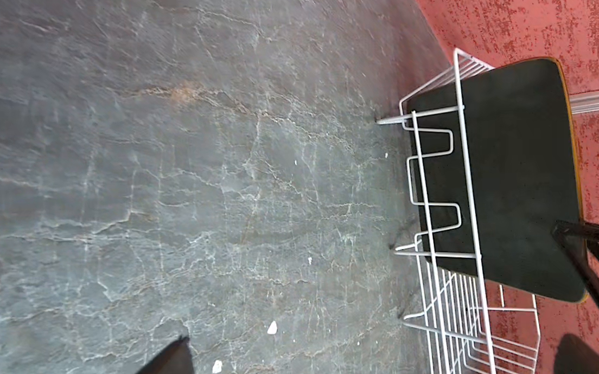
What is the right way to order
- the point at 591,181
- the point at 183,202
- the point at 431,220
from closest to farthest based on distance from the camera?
the point at 183,202, the point at 431,220, the point at 591,181

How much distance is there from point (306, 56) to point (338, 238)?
165 mm

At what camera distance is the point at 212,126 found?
261 mm

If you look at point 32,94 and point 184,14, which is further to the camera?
point 184,14

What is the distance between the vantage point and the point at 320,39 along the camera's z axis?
0.355 meters

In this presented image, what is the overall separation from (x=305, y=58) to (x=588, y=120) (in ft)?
2.536

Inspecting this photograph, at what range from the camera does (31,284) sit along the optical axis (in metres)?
0.191

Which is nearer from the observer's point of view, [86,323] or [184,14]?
[86,323]

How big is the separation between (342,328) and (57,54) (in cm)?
29.2

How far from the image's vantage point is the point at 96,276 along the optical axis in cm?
21.0

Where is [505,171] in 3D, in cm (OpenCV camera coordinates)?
(19.5, -1.3, 31.7)

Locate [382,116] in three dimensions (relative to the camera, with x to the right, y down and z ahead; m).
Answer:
(0.106, -0.084, 0.447)

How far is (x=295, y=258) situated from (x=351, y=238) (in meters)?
0.085

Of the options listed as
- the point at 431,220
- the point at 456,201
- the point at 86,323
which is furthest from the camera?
the point at 431,220

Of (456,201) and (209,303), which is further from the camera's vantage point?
(456,201)

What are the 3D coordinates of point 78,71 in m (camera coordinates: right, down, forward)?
(-0.106, -0.055, 0.204)

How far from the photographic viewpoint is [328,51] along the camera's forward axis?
364 millimetres

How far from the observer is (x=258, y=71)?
0.964 ft

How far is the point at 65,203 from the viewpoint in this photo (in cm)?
20.0

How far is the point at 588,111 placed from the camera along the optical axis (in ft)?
2.396

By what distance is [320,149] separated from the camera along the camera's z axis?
347 millimetres

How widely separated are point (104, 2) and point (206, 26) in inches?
2.44

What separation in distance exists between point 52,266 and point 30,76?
0.267 feet
